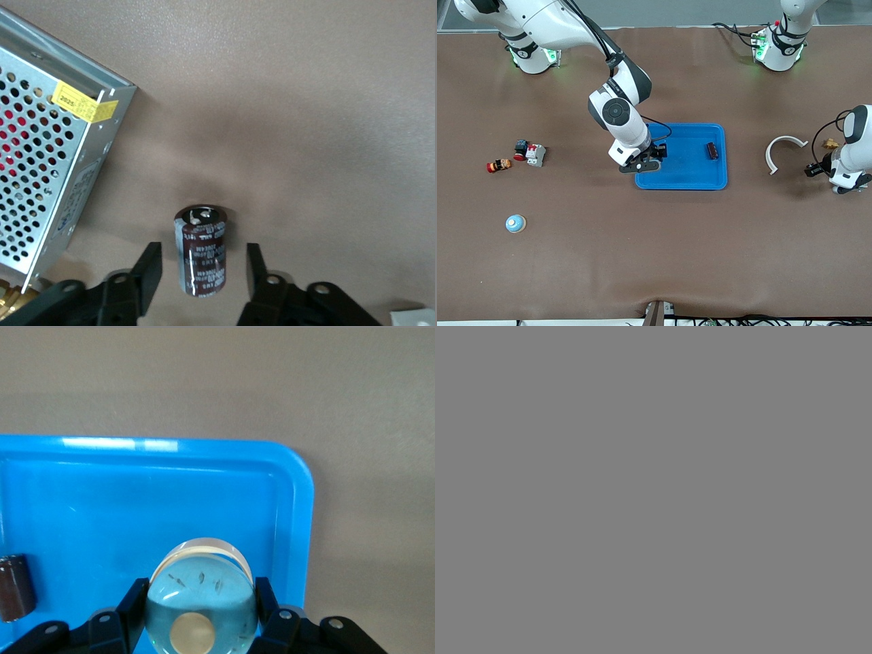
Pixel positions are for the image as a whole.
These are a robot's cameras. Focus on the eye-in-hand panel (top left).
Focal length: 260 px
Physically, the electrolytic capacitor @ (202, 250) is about 2 inches in length.
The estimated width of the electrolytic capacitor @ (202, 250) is 1 inch.
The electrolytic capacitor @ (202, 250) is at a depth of 6 inches.
